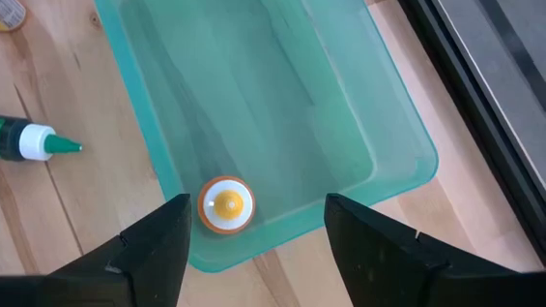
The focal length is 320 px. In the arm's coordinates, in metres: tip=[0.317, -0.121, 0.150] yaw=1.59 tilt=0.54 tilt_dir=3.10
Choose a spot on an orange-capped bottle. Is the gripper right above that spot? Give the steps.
Orange-capped bottle: pixel (225, 205)
Where the gripper would land: (252, 214)
Error right in the image ≈ -0.015 m
Error up in the image ≈ 0.004 m
Image right, in the arm's axes = (cos(yaw), sin(yaw)) = (cos(1.59), sin(1.59)) = (-0.019, 1.000)
Image up, in the arm's axes = (-sin(yaw), cos(yaw)) = (-1.000, -0.019)
Move = error right × image right + error up × image up = -0.015 × (-0.019, 1.000) + 0.004 × (-1.000, -0.019) = (-0.004, -0.015) m
New position = tip + move = (0.317, -0.121) + (-0.004, -0.015) = (0.313, -0.136) m
Length of the move = √((-0.004)² + (-0.015)²) = 0.016 m
Lined up (within 0.02 m)? 0.016 < 0.02, so yes
